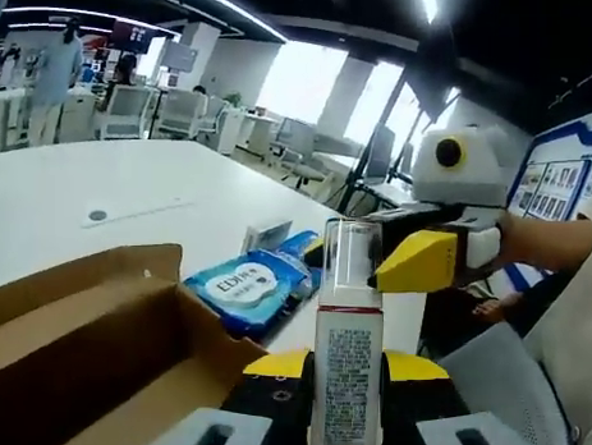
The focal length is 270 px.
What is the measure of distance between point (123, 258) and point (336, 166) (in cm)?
206.5

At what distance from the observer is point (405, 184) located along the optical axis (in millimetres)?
1766

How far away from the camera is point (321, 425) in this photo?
3.31 inches

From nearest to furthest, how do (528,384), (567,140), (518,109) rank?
(528,384) → (567,140) → (518,109)

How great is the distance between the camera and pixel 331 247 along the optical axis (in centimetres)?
11.8

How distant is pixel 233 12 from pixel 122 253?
5.40m

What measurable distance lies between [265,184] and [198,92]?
2.62 meters

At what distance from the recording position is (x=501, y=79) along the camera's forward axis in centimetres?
268.2

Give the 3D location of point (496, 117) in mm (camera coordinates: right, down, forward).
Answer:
(3116, -1755, 3182)

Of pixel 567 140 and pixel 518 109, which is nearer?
pixel 567 140

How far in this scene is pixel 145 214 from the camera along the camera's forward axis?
1.651ft

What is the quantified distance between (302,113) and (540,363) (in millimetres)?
4967

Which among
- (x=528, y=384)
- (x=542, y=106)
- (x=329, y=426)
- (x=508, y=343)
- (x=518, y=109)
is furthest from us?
(x=518, y=109)

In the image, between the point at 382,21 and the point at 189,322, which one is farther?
the point at 382,21

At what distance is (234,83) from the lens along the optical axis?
5.09 meters

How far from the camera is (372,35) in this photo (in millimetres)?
3265

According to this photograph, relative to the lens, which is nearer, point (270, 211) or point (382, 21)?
point (270, 211)

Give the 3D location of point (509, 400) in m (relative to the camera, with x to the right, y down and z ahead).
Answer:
(0.210, 0.190, 0.166)

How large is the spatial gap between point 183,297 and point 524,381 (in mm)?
364

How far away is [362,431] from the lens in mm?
79

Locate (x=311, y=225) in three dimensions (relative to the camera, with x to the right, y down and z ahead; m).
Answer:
(0.042, 0.009, 0.738)

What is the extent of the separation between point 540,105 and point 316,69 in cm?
394.1

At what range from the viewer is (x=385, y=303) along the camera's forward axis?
0.49 meters
